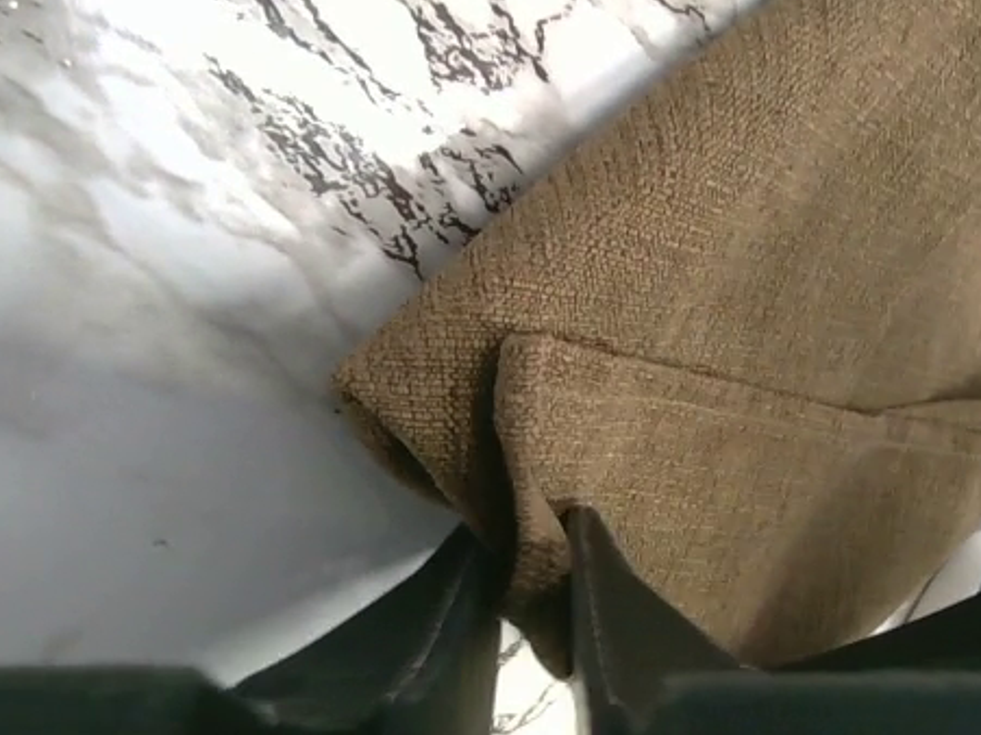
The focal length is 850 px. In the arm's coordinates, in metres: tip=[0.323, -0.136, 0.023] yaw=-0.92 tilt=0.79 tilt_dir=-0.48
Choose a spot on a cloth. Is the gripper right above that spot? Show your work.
Cloth: at (766, 331)
Going straight down, the gripper lands at: (506, 505)
Error right in the image: about 0.070 m
Error up in the image: about 0.012 m
Image right, in the arm's axes = (cos(yaw), sin(yaw)) = (cos(-0.92), sin(-0.92)) = (0.606, -0.796)
Image up, in the arm's axes = (-sin(yaw), cos(yaw)) = (0.796, 0.606)
Move = error right * image right + error up * image up = 0.070 * (0.606, -0.796) + 0.012 * (0.796, 0.606) = (0.052, -0.048) m
Goal = tip + move = (0.323, -0.136) + (0.052, -0.048) = (0.375, -0.184) m
Distance to move = sqrt(0.052^2 + (-0.048)^2) = 0.071 m
Lined up (within 0.02 m)? 0.071 >= 0.02, so no
